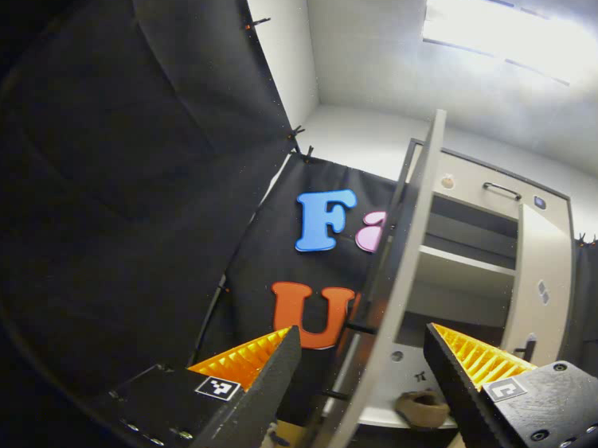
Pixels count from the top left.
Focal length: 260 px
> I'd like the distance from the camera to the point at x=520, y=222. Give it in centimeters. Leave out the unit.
39.8
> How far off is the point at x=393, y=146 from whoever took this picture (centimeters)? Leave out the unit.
193.0
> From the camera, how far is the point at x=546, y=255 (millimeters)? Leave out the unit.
348
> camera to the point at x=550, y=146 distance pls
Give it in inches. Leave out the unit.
53.3
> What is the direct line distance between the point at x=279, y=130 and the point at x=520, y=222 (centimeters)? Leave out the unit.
100.1
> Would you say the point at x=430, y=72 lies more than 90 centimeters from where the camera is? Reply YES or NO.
YES
